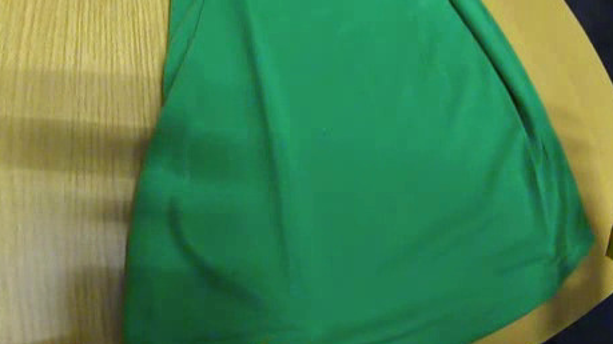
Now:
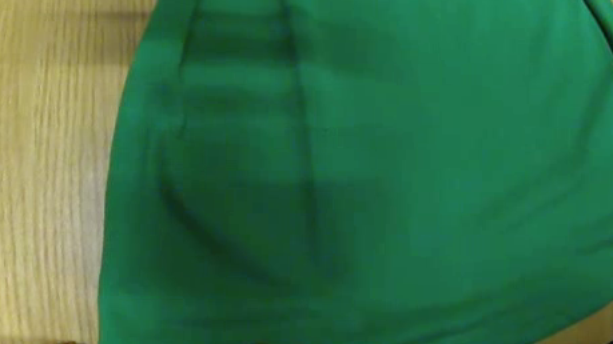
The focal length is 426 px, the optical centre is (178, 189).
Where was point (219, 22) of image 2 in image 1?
[210, 103]
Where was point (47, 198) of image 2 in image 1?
[77, 242]
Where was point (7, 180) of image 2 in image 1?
[41, 228]
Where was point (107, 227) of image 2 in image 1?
[130, 266]
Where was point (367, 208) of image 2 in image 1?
[324, 246]
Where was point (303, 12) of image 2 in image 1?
[272, 96]
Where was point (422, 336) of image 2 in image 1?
[374, 342]
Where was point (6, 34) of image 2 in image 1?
[33, 101]
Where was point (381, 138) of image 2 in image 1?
[331, 192]
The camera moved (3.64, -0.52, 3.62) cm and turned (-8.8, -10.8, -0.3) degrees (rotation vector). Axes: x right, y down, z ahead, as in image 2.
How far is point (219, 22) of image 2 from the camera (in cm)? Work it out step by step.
Same point in image 1: (210, 103)
Lens distortion: too large to triangulate
Depth by eye ≈ 14.7 cm
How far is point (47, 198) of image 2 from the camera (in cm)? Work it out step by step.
Same point in image 1: (77, 242)
Lens distortion: too large to triangulate
Depth by eye ≈ 14.2 cm
